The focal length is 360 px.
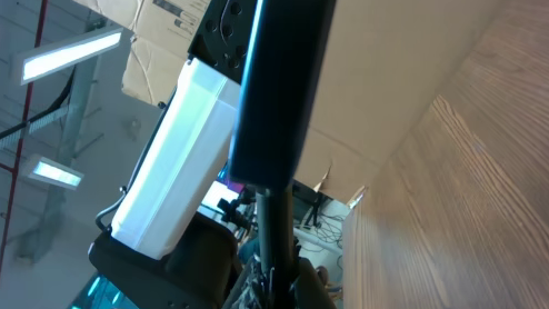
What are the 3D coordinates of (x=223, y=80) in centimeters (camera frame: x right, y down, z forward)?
(-3.1, -4.6, 22.2)

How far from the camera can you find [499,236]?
0.430 meters

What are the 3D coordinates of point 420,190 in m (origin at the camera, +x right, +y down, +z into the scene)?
(0.276, 0.068, 0.668)

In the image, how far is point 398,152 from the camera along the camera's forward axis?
851 millimetres

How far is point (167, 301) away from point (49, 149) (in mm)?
5295

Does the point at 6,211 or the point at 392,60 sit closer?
the point at 392,60

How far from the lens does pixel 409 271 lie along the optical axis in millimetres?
585

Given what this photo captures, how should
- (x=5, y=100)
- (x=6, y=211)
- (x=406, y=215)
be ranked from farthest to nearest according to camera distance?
(x=6, y=211)
(x=5, y=100)
(x=406, y=215)

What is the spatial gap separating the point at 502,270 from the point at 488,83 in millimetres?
346

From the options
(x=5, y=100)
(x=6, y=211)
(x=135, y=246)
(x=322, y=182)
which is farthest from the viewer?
(x=6, y=211)

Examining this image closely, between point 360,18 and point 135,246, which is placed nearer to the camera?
point 135,246

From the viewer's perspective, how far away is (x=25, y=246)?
5.216 m

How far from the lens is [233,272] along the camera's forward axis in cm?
37.6

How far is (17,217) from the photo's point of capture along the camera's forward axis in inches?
198.95

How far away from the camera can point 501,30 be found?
25.30 inches

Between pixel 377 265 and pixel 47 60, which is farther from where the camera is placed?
pixel 47 60

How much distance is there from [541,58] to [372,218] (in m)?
0.461

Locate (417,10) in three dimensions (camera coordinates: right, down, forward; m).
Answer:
(0.302, -0.304, 0.736)

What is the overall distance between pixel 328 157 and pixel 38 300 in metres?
5.642

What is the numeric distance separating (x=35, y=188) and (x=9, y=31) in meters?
2.191

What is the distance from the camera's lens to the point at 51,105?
13.953 ft

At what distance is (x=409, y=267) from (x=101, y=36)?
3843 mm

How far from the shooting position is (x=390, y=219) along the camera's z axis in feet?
2.407
